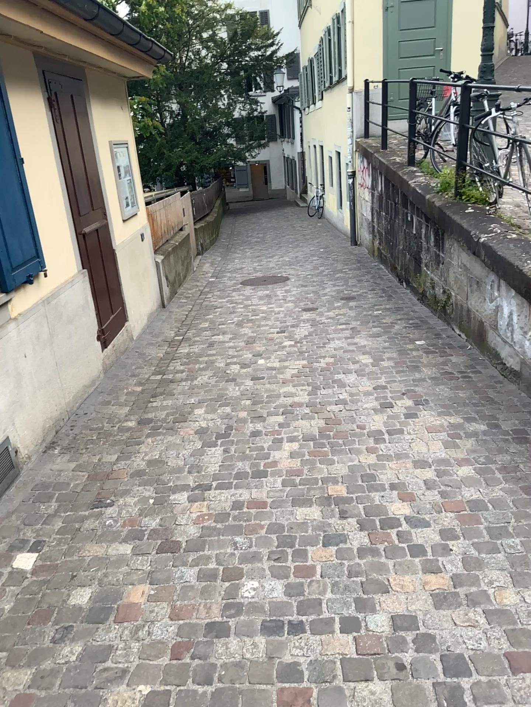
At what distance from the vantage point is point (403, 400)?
382 centimetres

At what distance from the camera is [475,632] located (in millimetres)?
1928

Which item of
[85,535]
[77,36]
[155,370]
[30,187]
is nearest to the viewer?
[85,535]

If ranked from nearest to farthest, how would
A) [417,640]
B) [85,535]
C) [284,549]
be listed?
[417,640], [284,549], [85,535]

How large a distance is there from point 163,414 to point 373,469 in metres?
1.58

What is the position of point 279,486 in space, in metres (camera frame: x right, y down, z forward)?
(0.07, 0.70, 2.93)

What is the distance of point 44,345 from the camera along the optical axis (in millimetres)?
3697

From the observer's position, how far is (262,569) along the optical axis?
2328 mm

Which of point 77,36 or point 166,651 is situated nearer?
point 166,651

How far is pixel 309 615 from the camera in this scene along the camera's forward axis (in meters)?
2.06

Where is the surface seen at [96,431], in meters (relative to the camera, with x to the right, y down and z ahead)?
(-1.08, 0.55, 3.79)

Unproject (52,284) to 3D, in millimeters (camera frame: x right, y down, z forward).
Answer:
(-1423, -412, 3963)

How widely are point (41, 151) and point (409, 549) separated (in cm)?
339

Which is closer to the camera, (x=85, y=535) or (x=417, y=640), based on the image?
(x=417, y=640)

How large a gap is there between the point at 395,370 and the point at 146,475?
204 centimetres

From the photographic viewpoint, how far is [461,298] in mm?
4648

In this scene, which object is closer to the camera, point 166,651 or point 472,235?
point 166,651

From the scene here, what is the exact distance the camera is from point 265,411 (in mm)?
3861

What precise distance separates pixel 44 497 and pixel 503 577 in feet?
7.13

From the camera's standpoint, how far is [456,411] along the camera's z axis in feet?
11.8

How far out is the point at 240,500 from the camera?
2.84m

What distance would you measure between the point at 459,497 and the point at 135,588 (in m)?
1.47

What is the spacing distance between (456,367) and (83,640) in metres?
3.14
